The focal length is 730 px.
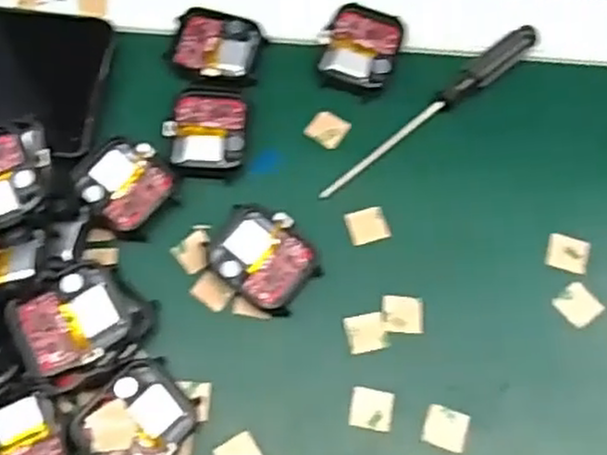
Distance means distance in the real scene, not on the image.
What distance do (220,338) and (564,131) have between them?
0.606ft

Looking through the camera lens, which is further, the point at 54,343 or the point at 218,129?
the point at 218,129

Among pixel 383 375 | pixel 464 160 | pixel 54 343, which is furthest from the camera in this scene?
pixel 464 160

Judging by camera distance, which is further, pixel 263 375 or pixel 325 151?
pixel 325 151

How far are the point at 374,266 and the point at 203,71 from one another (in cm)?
12.2

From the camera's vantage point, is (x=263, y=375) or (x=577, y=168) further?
(x=577, y=168)

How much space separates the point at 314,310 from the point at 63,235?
0.366ft

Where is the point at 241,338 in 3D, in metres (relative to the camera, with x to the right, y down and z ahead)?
(-0.026, 0.047, 0.315)

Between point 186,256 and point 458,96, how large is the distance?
0.148 m

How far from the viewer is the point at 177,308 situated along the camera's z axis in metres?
0.317

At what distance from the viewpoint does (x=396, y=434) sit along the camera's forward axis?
30.3 cm

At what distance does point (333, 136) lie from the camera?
0.347 metres

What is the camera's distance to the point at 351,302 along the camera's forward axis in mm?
321

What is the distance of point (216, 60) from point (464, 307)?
163mm

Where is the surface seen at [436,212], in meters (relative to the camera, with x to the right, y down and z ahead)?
(0.060, -0.007, 0.337)

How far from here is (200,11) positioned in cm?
35.8

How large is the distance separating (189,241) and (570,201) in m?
0.173

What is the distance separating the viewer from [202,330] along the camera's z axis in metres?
0.315

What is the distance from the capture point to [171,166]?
0.332 metres

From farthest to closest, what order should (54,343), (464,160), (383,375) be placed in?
(464,160) > (383,375) > (54,343)

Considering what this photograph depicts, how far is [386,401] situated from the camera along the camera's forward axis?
307mm

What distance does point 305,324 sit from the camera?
12.48 inches

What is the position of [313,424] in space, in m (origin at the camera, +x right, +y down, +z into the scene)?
(0.004, 0.080, 0.304)
